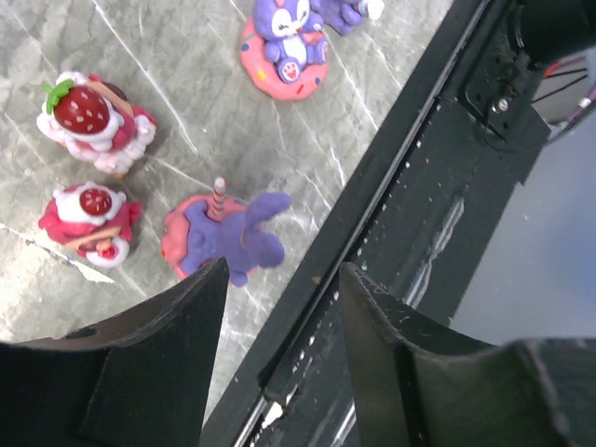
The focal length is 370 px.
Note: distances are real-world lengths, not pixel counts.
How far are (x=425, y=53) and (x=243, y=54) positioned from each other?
0.538 feet

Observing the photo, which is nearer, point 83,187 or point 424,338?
point 424,338

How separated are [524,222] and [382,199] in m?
0.16

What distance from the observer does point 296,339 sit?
276 millimetres

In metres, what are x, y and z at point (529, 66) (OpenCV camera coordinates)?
(0.212, -0.145, 0.328)

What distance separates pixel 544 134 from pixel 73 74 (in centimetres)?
39.5

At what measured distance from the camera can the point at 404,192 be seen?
11.77 inches

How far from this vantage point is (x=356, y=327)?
0.10 m

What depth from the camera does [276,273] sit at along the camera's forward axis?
265 mm

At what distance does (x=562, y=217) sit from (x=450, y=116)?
0.584ft

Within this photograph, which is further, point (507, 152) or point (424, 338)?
point (507, 152)

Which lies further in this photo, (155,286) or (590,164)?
(590,164)

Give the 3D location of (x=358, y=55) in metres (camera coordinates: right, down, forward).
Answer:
(0.047, -0.131, 0.278)

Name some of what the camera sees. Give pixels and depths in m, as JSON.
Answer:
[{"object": "black rail", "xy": [400, 233], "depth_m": 0.299}]

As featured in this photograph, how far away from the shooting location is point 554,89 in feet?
1.18

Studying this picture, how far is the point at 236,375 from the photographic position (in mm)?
261

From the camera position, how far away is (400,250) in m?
0.30

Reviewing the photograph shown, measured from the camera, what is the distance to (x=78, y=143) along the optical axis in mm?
182
